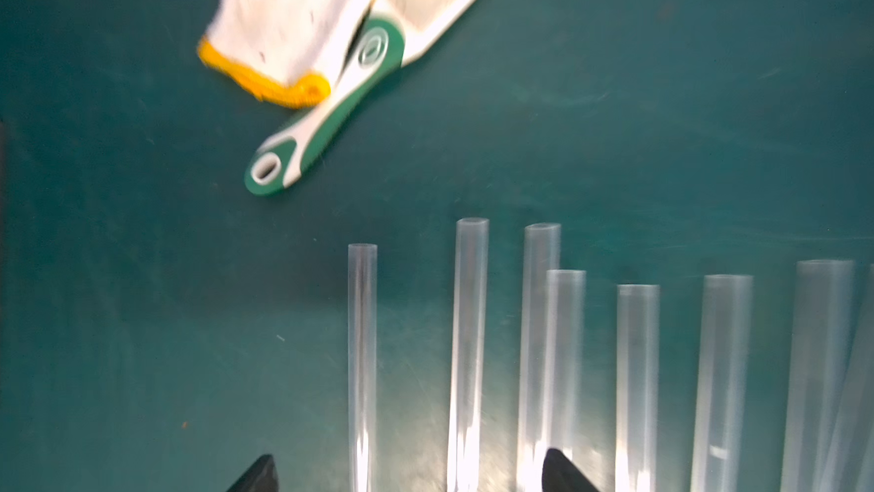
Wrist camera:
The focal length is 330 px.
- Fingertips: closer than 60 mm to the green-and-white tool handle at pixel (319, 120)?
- No
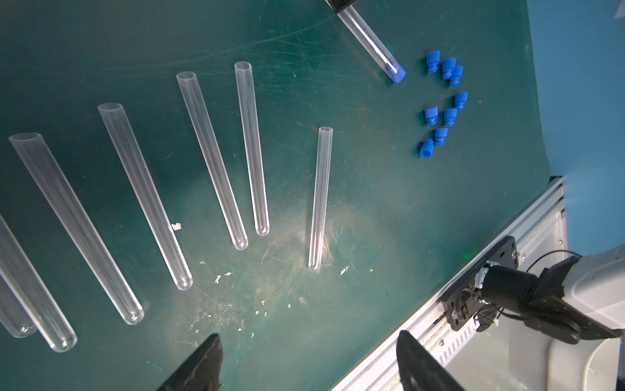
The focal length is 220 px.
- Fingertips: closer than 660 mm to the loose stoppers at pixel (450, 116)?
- Yes
